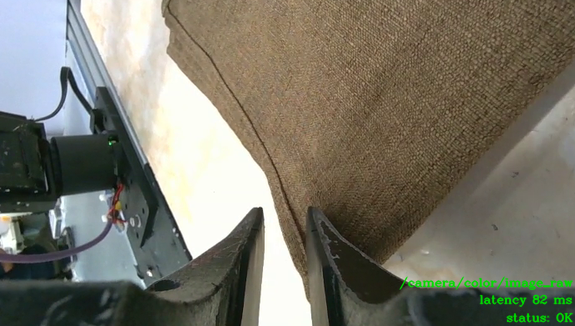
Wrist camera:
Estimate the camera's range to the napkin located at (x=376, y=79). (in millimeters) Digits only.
136
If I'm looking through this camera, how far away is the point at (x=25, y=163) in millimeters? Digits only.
325
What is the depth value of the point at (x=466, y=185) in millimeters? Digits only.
118
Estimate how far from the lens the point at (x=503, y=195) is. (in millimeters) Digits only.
110
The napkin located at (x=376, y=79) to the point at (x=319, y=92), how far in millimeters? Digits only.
32
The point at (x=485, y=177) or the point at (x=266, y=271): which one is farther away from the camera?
point at (x=266, y=271)
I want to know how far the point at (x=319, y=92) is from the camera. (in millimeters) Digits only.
162
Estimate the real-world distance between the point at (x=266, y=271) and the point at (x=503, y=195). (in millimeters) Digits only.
146
